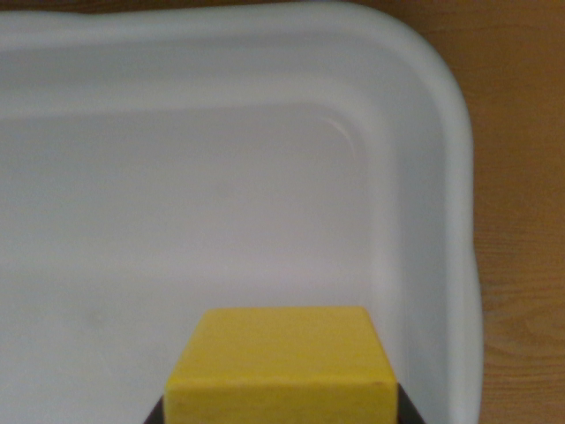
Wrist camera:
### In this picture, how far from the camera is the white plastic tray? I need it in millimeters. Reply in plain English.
It's roughly 453 mm from the lens.

